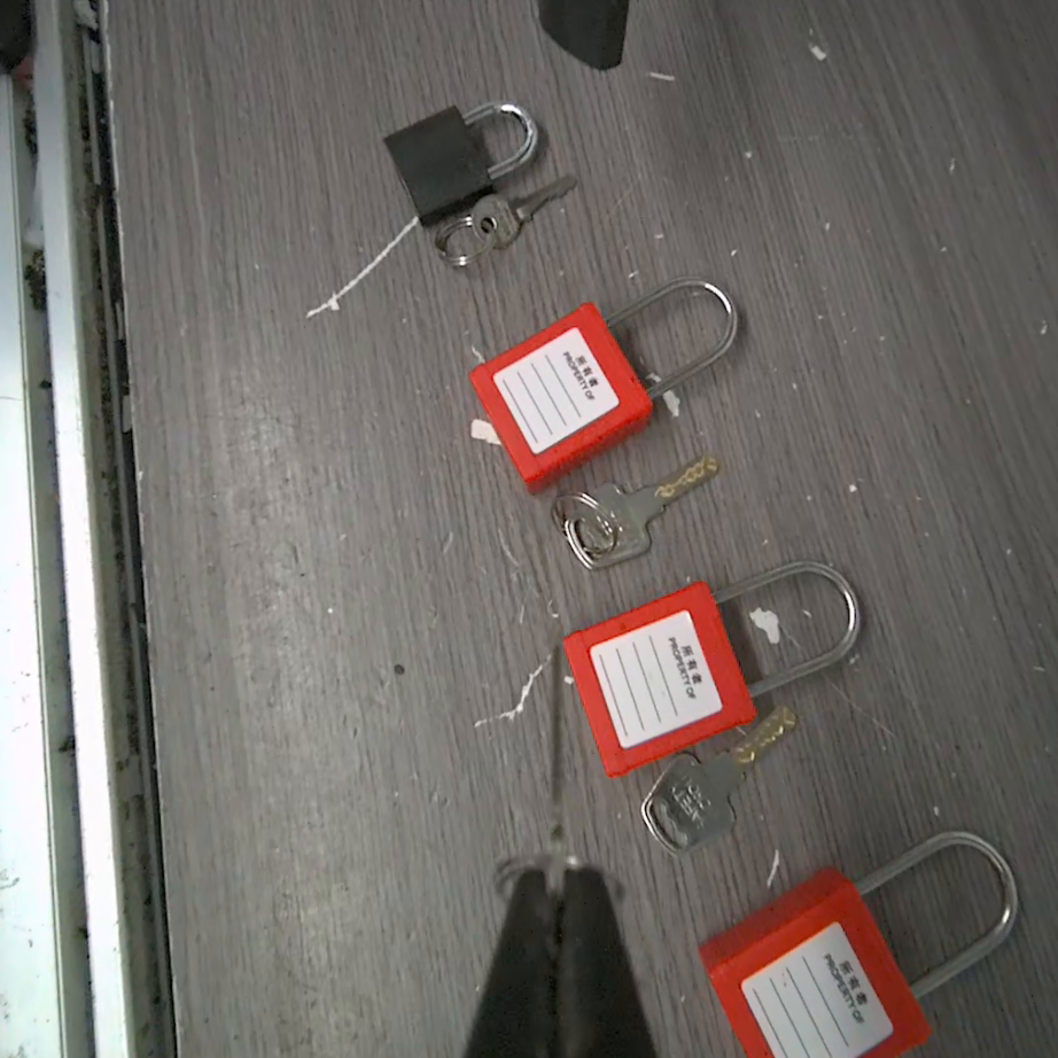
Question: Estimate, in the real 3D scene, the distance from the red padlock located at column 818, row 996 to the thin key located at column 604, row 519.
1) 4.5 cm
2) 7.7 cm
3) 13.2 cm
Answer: 3) 13.2 cm

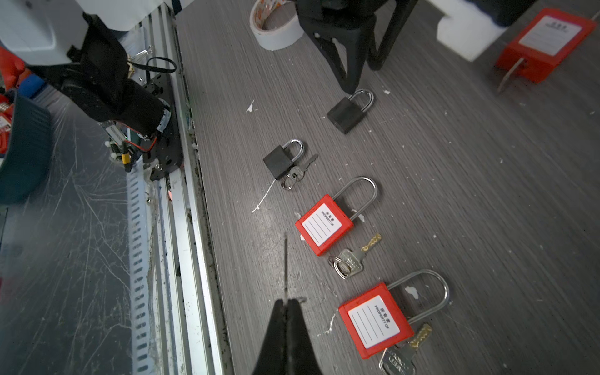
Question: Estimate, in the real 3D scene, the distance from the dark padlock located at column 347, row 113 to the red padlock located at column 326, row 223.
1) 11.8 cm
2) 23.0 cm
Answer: 1) 11.8 cm

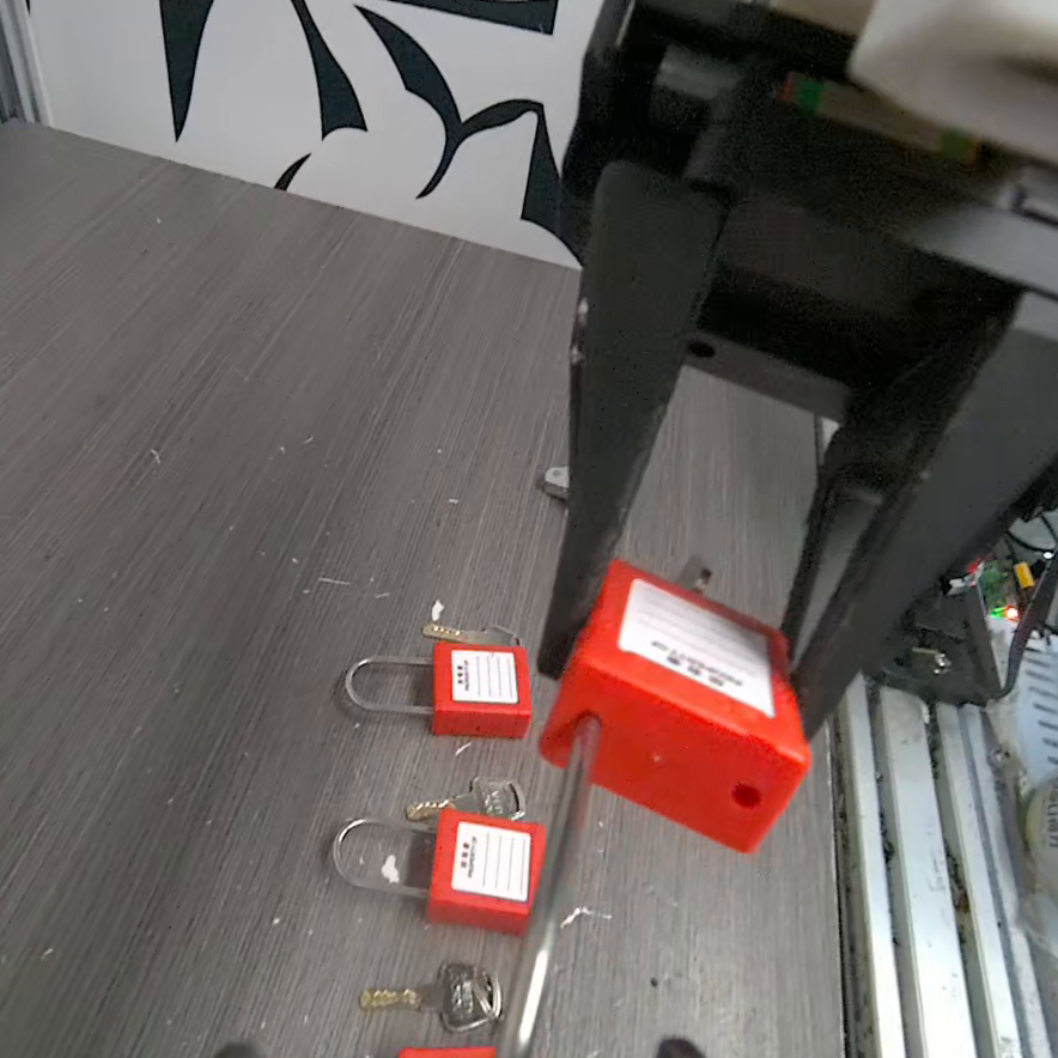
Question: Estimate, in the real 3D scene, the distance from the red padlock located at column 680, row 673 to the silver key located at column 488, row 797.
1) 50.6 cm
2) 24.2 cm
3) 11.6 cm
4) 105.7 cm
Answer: 2) 24.2 cm

